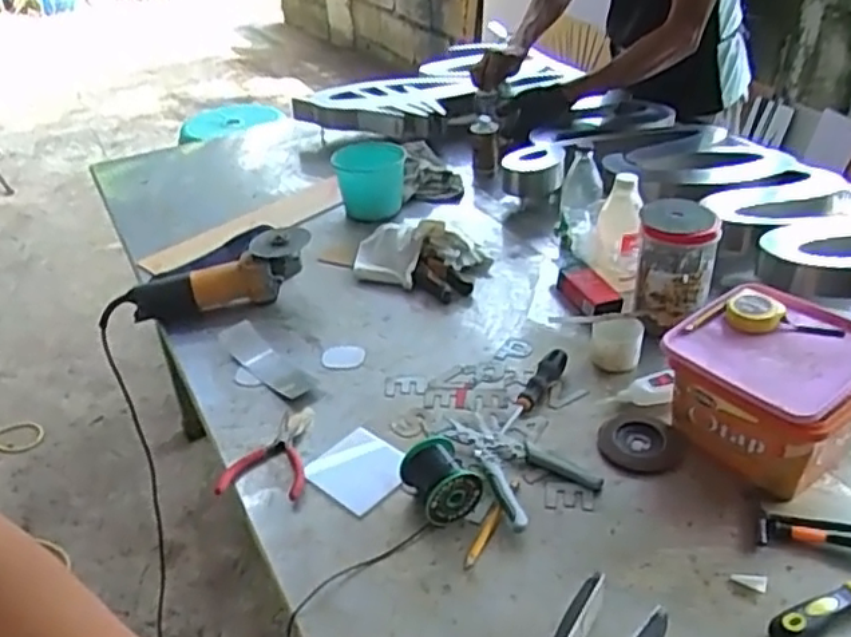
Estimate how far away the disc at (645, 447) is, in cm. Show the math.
Opposite edges: (596, 442), (684, 443)
True size across the line of sight ≈ 10.5 cm
Apparent size = √((684 - 596)² + (443 - 442)²) = 88 px
Focal length ≈ 800 px
Distance = focal length × true size / apparent size = 800 × 10.5 / 88 = 95.5 cm
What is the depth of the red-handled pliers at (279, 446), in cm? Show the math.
Opposite edges: (217, 480), (305, 480)
True size across the line of sight ≈ 10.8 cm
Apparent size = 305 - 217 = 88 px
Distance = focal length × true size / apparent size = 800 × 10.8 / 88 = 98.2 cm
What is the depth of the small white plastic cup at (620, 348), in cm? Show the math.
Opposite edges: (617, 318), (617, 373)
True size across the line of sight ≈ 7.5 cm
Apparent size = 373 - 318 = 55 px
Distance = focal length × true size / apparent size = 800 × 7.5 / 55 = 109.1 cm
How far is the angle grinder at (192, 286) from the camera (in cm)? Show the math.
Opposite edges: (100, 327), (311, 235)
True size across the line of sight ≈ 35.6 cm
Apparent size = √((311 - 100)² + (327 - 235)²) = 230 px
Distance = focal length × true size / apparent size = 800 × 35.6 / 230 = 123.8 cm
